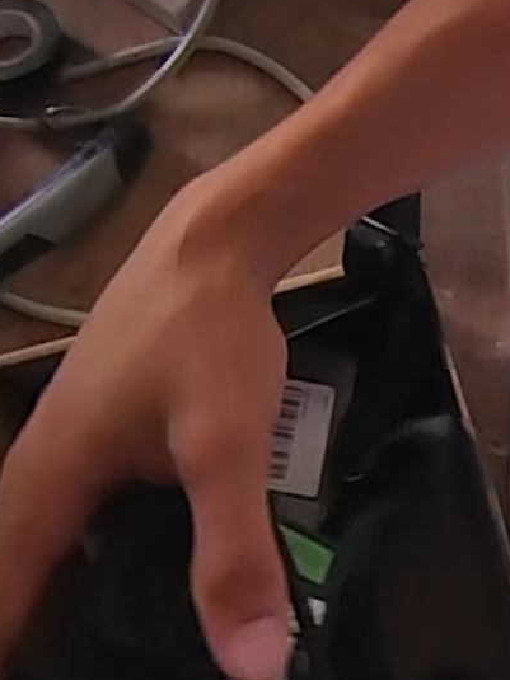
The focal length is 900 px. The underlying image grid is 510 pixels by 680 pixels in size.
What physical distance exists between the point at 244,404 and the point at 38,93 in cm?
33.6

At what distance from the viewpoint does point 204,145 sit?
20.43 inches

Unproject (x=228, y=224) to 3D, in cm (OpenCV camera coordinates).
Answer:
(-0.8, -3.6, 28.0)

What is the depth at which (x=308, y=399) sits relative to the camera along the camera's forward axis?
426 millimetres

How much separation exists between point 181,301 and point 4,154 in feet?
0.96

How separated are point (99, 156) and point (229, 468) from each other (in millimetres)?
284

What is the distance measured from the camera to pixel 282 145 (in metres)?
0.28

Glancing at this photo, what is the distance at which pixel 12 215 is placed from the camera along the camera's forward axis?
0.49 meters

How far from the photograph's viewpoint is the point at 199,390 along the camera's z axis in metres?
0.26

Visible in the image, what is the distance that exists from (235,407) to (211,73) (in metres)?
0.31

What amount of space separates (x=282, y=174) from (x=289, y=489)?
6.93 inches

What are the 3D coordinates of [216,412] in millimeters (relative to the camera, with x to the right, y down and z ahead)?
(-10, 19, 257)

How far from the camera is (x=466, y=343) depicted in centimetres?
47.9

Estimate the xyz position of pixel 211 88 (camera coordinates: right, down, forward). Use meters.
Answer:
(-0.026, -0.147, 0.516)

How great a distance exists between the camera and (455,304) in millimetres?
481

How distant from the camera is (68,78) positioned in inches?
20.69

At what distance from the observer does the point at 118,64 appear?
527mm
